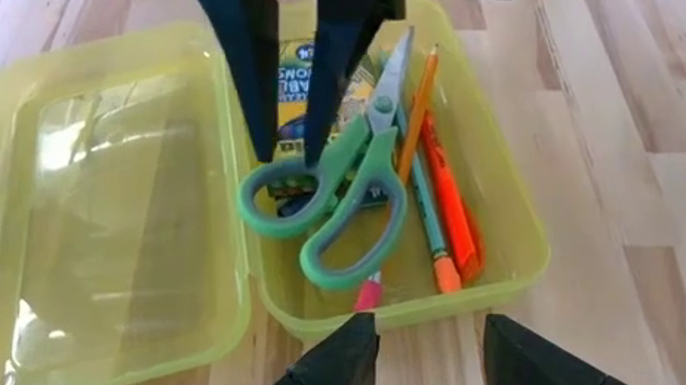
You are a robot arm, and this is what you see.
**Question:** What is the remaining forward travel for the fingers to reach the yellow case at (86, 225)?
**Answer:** 5.8 in

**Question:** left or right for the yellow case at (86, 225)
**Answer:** left

